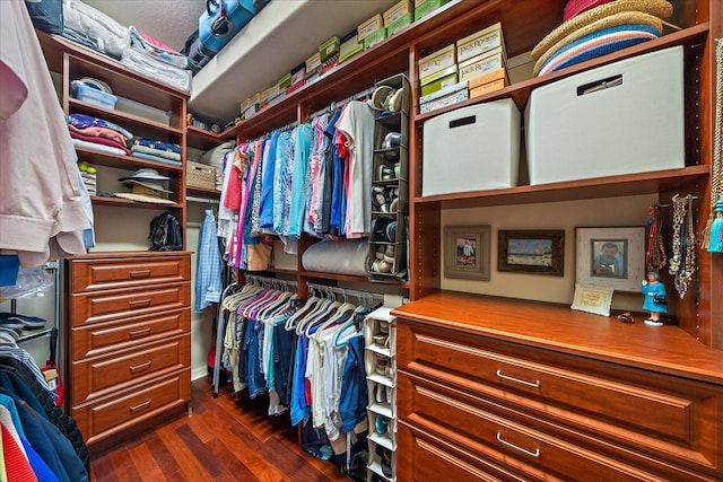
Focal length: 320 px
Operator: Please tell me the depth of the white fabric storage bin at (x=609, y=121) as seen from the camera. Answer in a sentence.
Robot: From where the picture was taken, the white fabric storage bin at (x=609, y=121) is about 82 centimeters away.
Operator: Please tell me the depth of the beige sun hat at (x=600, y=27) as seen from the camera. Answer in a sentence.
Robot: From where the picture was taken, the beige sun hat at (x=600, y=27) is about 85 centimeters away.
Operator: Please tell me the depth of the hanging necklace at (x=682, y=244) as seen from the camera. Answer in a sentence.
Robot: From where the picture was taken, the hanging necklace at (x=682, y=244) is about 82 centimeters away.
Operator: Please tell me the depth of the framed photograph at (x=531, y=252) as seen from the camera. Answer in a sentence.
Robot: From where the picture was taken, the framed photograph at (x=531, y=252) is about 118 centimeters away.
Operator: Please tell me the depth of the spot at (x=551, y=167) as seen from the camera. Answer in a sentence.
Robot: From where the picture was taken, the spot at (x=551, y=167) is about 90 centimeters away.
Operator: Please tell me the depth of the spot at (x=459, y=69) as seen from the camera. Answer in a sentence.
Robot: From where the picture was taken, the spot at (x=459, y=69) is about 112 centimeters away.
